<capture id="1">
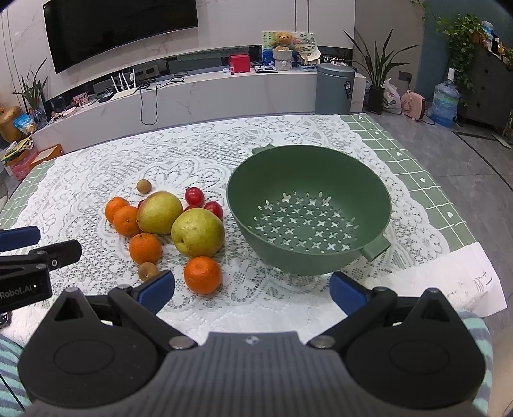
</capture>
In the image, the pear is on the left.
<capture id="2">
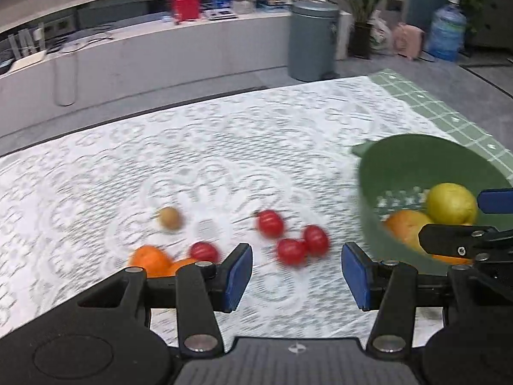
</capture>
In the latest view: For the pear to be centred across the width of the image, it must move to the left.
